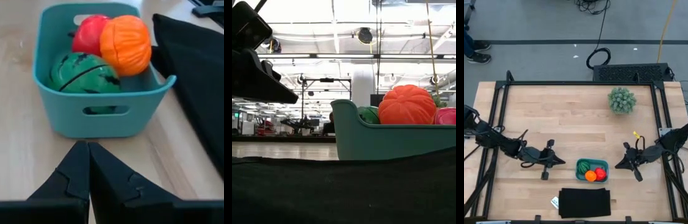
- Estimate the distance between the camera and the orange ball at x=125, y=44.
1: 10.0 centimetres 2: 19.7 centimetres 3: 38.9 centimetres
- 2
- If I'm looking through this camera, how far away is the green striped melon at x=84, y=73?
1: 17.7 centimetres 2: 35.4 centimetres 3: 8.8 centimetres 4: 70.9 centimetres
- 1
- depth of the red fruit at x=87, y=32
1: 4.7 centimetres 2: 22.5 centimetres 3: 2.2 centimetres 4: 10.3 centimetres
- 2
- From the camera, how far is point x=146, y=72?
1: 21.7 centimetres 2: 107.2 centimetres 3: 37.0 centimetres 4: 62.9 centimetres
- 1
